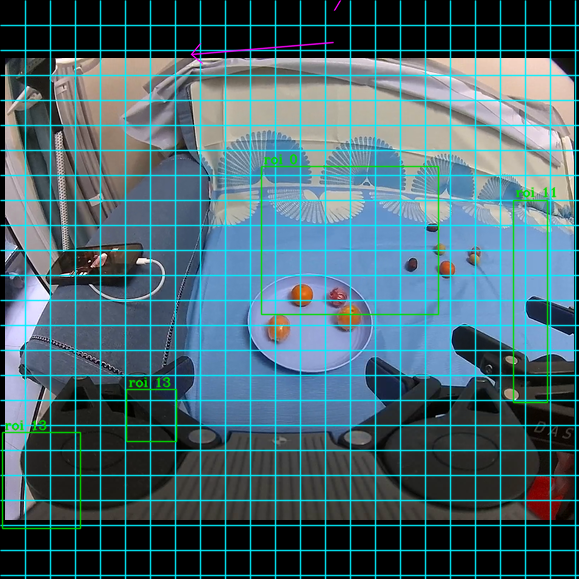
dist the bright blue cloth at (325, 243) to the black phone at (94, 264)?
The distance is about 46.8 centimetres.
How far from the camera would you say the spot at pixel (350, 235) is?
The spot at pixel (350, 235) sits about 60.6 centimetres away.
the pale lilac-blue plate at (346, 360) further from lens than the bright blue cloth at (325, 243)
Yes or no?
No.
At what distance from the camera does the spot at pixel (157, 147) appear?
The depth is 63.4 centimetres.
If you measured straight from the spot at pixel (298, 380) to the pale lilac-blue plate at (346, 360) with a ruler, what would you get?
7.6 centimetres or so.
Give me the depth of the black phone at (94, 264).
Close to 30.5 centimetres.
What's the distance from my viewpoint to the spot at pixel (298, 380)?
36.6 centimetres or so.
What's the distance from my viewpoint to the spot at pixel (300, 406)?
Its depth is about 33.9 centimetres.
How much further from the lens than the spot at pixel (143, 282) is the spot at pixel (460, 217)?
The spot at pixel (460, 217) is 32.5 centimetres farther back.
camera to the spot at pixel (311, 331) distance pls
It's about 42.3 centimetres away.
